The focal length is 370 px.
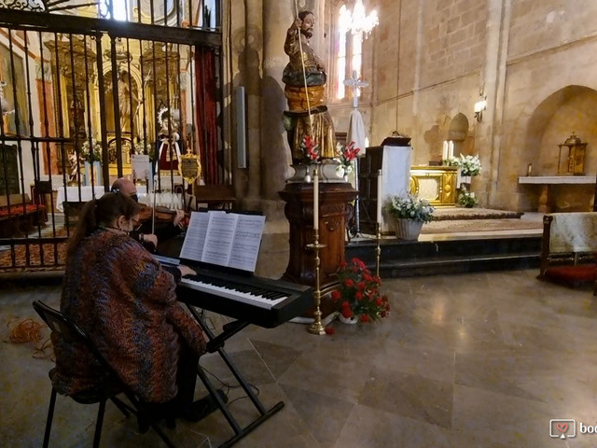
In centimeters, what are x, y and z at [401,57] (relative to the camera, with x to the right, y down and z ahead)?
(367, -606, 1386)

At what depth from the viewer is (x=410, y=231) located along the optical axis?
5451 millimetres

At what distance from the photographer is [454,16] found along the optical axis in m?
11.6

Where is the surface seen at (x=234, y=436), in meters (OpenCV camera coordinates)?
(-0.32, 1.04, 1.77)

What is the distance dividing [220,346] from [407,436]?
1.05 m

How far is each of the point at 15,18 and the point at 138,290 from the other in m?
4.11

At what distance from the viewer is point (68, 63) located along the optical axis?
9.44 m

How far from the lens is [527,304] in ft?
13.3

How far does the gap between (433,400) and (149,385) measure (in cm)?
163

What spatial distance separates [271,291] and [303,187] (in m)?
1.80

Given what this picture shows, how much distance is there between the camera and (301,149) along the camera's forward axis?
3.60 metres

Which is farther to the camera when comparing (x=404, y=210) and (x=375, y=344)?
(x=404, y=210)

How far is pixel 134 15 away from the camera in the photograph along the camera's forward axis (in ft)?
34.1

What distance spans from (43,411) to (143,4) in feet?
42.0

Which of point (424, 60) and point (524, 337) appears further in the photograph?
point (424, 60)

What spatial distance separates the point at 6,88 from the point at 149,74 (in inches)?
132

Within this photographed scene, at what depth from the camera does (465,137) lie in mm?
12414

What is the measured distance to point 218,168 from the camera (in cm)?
493

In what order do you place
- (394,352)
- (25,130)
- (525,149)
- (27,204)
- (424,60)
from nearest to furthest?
(394,352)
(27,204)
(25,130)
(525,149)
(424,60)

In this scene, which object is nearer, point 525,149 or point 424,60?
point 525,149

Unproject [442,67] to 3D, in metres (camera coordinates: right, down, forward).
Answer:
(4.51, -4.97, 12.27)

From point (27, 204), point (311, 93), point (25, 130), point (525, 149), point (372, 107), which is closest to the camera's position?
point (311, 93)

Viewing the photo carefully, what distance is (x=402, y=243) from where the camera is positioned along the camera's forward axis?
526 cm
